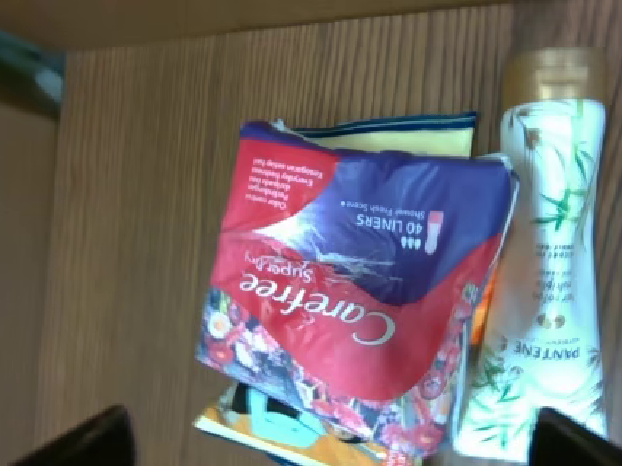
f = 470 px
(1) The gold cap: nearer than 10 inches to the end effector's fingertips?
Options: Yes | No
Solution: Yes
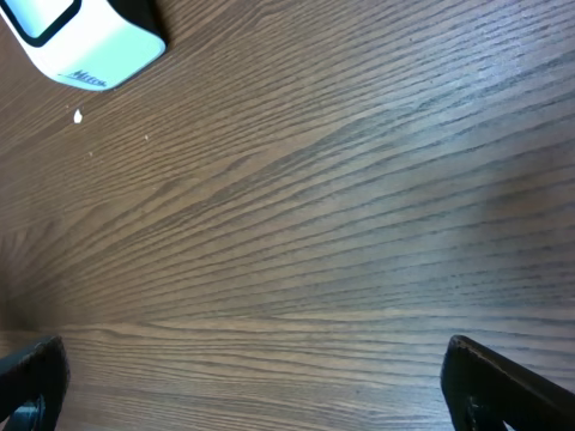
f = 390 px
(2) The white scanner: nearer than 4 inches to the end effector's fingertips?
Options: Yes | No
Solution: No
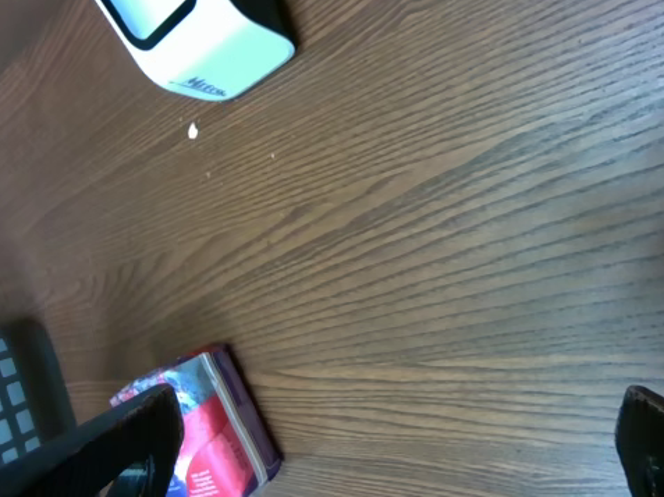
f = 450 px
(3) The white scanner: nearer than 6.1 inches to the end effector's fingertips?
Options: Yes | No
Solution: No
